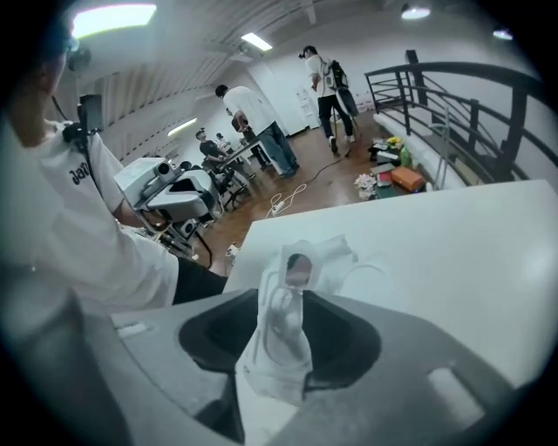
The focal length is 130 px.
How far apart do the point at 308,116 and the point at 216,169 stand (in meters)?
3.029

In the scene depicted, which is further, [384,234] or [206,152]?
[206,152]

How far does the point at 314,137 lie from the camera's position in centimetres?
289.2

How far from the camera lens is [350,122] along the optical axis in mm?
1738

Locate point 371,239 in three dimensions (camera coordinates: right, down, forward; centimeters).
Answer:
(13.2, 2.3, 16.7)

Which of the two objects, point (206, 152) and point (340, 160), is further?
point (206, 152)

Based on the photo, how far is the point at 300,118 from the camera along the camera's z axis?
3301mm

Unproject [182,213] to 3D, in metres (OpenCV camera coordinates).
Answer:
(-0.120, -0.013, 0.141)

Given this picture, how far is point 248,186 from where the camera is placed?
2.949 m

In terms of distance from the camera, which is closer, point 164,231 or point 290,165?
point 164,231

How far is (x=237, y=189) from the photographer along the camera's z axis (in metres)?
3.060

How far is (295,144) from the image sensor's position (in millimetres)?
3214

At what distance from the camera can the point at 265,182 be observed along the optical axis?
2.582 meters

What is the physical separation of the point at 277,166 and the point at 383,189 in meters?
1.758

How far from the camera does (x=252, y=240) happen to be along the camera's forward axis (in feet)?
1.044

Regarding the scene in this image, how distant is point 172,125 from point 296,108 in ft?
14.580

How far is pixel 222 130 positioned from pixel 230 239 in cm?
426.4
